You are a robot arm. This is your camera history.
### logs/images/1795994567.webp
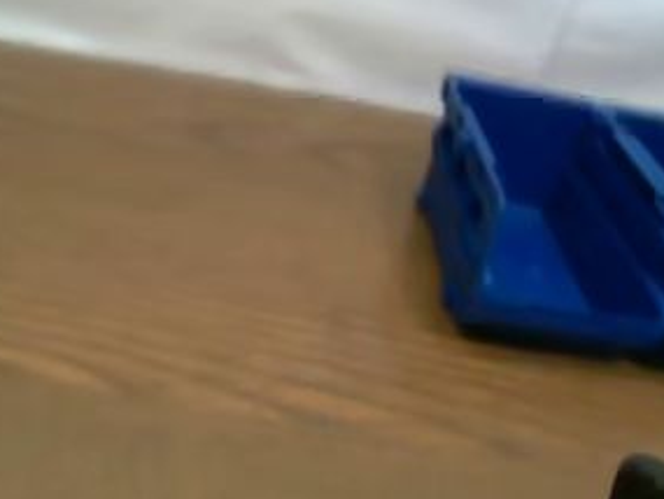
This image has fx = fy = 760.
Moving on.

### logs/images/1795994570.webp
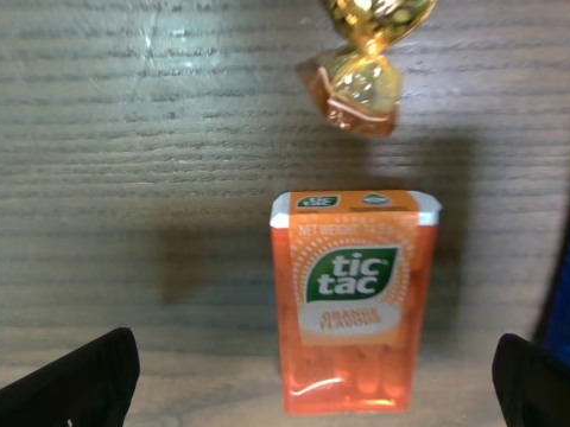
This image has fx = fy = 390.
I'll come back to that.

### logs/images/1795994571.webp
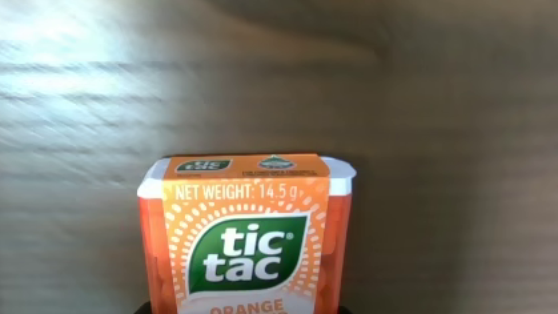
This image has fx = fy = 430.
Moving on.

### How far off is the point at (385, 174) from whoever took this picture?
Roughly 98 mm.

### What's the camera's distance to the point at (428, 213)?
Roughly 102 mm.

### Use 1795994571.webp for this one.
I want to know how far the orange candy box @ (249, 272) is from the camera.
Roughly 77 mm.

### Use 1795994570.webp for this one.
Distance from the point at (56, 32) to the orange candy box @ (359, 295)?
Roughly 87 mm.

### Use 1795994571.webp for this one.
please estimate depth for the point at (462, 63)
Roughly 94 mm.

